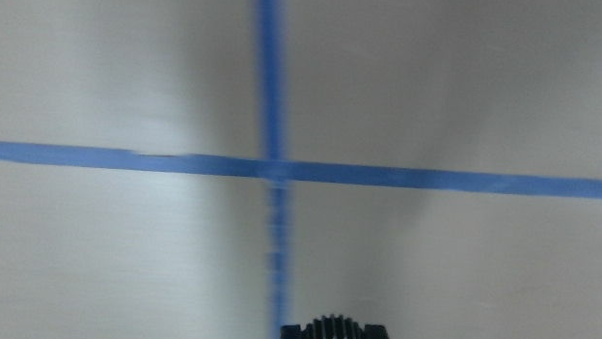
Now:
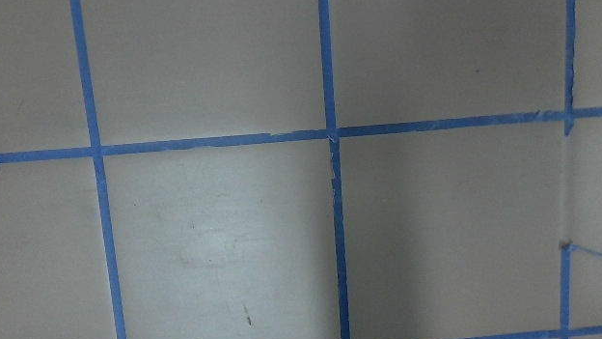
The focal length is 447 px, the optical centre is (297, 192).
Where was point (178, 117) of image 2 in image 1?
[3, 96]
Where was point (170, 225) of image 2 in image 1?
[12, 283]
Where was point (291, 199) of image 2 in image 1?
[238, 271]
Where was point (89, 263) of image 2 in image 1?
out of view
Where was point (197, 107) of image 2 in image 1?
[42, 80]
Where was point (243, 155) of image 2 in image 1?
[147, 189]
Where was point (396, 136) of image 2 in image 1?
[460, 194]
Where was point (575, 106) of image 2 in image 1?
out of view
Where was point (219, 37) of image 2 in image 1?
out of view
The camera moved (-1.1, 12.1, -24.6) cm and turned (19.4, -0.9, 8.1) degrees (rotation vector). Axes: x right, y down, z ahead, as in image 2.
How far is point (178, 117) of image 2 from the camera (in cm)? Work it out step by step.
In image 1: (3, 96)
Lens distortion: small
With the camera's turn undone = (3, 96) rotated by (-19.4, 0.9, -8.1) degrees = (13, 290)
Shift in y = 290 - 117 = 173 px
Pixels from centre = 290 - 192 = 98 px
Depth = (focal length · move down - pixels from centre · move ahead) / shift = (447 · 12.1 - 98 · (-24.6)) / 173 = (5408.7 - (-2410.8)) / 173 = 7819.5 / 173 = 45.2 cm
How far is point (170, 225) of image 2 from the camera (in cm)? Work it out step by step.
In image 1: (12, 283)
Lens distortion: small
With the camera's turn undone = (12, 283) rotated by (-19.4, 0.9, -8.1) degrees = (7, 505)
Shift in y = 505 - 225 = 280 px
Pixels from centre = 505 - 192 = 313 px
Depth = (focal length · move down - pixels from centre · move ahead) / shift = (447 · 12.1 - 313 · (-24.6)) / 280 = (5408.7 - (-7699.8)) / 280 = 13108.5 / 280 = 46.8 cm
